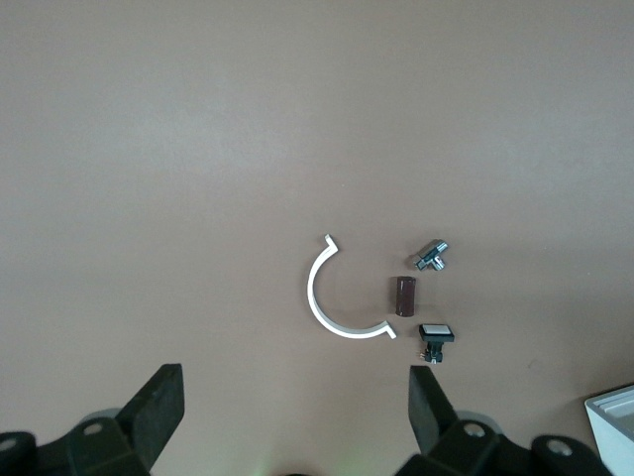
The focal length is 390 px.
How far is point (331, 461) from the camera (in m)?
0.689
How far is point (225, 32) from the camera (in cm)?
58.1
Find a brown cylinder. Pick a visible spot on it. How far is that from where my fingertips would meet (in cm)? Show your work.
Where the fingertips would meet: pixel (296, 387), depth ≈ 16.4 cm
Brown cylinder: pixel (406, 283), depth ≈ 60.7 cm
Forward = object depth − fingertip depth = 60.7 − 16.4 = 44.3 cm
Right of the fingertips ≈ 14.7 cm
Down from the fingertips ≈ 0.2 cm
Total distance = √(forward² + right² + down²) = √(44.3² + 14.7² + 0.2²) = 46.7 cm
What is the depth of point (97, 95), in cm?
60.0
